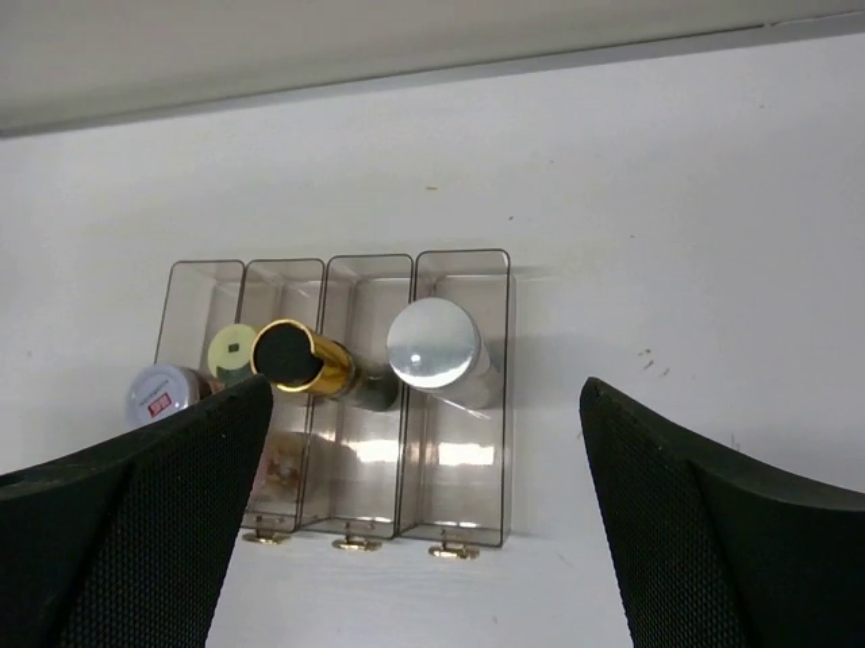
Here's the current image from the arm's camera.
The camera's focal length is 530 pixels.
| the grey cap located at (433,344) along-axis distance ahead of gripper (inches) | 4.5 |
